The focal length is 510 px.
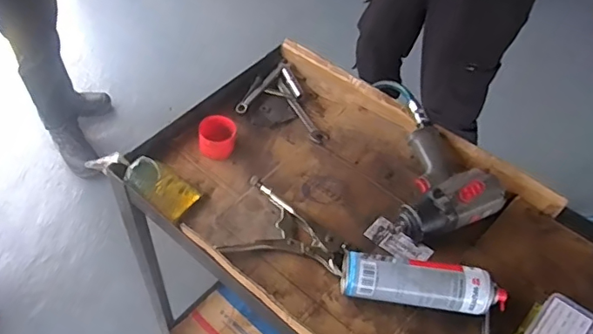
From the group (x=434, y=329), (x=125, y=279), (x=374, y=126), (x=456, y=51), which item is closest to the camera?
(x=434, y=329)

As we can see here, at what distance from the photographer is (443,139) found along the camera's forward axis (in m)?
0.934

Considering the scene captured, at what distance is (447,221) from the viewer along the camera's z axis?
31.77 inches

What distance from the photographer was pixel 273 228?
0.823 meters

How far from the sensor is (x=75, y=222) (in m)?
1.740

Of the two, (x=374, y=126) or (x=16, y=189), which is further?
(x=16, y=189)

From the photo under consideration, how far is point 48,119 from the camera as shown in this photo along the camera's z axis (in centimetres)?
179.5

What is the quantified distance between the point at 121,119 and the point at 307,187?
143.2 centimetres

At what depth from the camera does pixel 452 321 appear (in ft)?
2.455

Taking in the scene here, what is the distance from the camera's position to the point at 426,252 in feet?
2.714

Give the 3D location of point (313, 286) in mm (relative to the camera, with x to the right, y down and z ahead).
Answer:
(25, 181, 771)

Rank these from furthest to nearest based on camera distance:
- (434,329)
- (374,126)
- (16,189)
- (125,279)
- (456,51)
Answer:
(16,189) > (125,279) > (456,51) > (374,126) > (434,329)

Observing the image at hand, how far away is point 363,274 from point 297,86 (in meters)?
0.461

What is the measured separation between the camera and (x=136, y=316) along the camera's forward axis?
1.529 meters

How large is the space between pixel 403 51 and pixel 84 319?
1.304 m

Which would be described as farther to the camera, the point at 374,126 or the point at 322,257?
the point at 374,126

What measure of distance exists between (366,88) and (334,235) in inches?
13.05

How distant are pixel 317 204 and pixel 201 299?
778 mm

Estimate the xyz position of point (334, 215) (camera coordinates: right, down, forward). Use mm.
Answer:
(61, 82, 858)

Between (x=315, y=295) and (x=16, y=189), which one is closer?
(x=315, y=295)

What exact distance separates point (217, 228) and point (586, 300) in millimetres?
560

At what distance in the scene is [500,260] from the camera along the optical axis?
82.9 centimetres

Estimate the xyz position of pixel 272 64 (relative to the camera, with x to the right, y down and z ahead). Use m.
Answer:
(-0.053, -0.208, 1.062)
